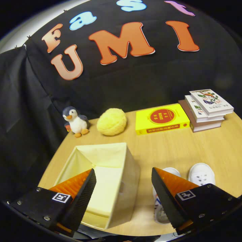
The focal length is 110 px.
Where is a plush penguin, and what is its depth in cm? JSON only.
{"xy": [75, 121], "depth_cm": 67.1}
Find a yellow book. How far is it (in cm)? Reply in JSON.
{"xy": [161, 118], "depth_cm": 53.2}
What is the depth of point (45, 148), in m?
0.891
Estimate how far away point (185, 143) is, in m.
0.399
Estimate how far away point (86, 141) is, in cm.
64.3
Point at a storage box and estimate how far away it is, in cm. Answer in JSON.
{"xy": [105, 183], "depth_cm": 35.3}
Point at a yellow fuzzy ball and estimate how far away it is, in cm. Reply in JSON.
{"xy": [112, 121], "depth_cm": 54.1}
